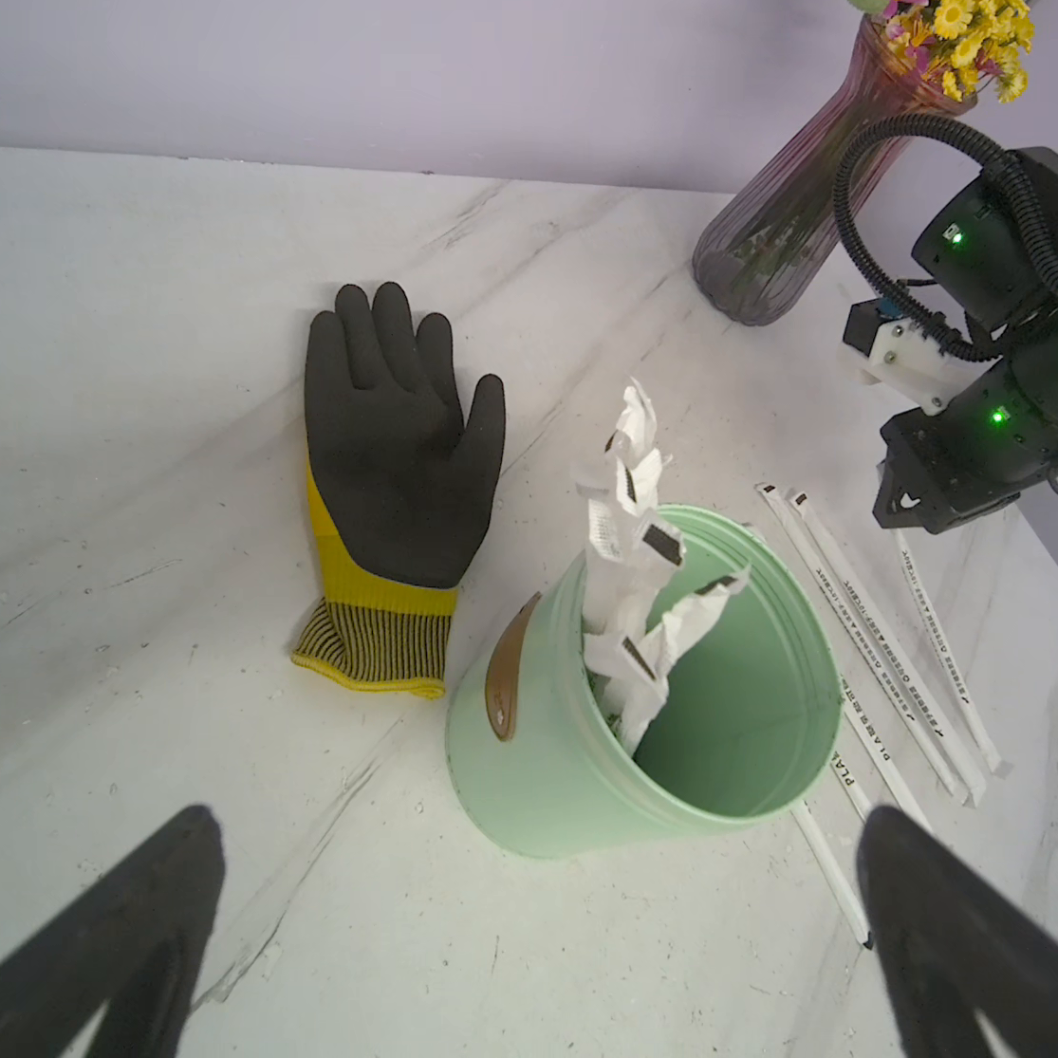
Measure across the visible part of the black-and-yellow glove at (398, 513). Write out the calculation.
Actual size ≈ 22.1 cm
Opposite edges: (391, 690), (408, 308)
Size in the image = sqrt((408 - 391)^2 + (690 - 308)^2) = 382 px
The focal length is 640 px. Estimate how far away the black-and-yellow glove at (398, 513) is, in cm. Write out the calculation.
Depth = focal length * actual size / size in the image = 640 * 22.1 / 382 = 37.0 cm
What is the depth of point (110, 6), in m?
0.36
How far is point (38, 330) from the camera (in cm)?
33.4
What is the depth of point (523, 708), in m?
0.23
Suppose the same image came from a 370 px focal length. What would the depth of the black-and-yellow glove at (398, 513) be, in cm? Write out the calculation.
Depth = focal length * actual size / size in the image = 370 * 22.1 / 382 = 21.4 cm
